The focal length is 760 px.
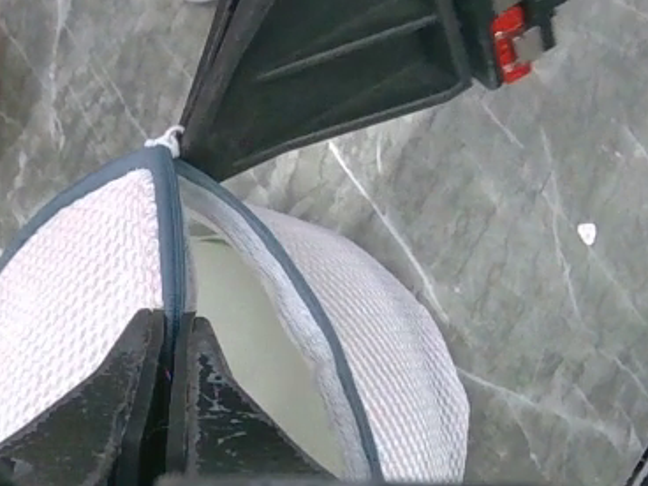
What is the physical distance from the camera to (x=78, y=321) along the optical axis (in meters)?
0.17

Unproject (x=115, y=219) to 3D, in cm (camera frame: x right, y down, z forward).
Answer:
(-5.2, -0.6, 18.2)

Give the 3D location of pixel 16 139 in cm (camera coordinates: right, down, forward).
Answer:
(-15.0, -5.0, 35.3)

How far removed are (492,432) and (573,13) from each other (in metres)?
0.21

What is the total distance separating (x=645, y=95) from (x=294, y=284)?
0.28 metres

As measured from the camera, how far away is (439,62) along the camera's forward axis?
20.2 cm

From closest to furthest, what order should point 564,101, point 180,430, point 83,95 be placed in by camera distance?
point 180,430
point 83,95
point 564,101

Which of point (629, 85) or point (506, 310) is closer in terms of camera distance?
point (506, 310)

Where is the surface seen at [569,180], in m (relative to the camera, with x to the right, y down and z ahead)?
(0.116, -0.030, 0.386)

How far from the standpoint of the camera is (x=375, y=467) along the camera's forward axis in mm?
186

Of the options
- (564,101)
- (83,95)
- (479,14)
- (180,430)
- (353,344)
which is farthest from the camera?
(564,101)

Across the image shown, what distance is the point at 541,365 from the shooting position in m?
0.36

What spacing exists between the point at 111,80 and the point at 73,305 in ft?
0.72

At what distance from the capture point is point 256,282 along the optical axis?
20.3 cm

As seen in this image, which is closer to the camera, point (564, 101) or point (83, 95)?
point (83, 95)

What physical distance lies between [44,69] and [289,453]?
32.9 cm

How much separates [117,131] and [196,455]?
0.30 metres

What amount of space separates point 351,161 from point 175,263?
8.80 inches

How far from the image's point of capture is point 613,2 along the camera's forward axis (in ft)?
1.34

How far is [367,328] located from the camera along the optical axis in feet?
0.72

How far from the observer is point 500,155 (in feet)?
1.26

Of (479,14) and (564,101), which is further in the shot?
(564,101)

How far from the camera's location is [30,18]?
367 mm
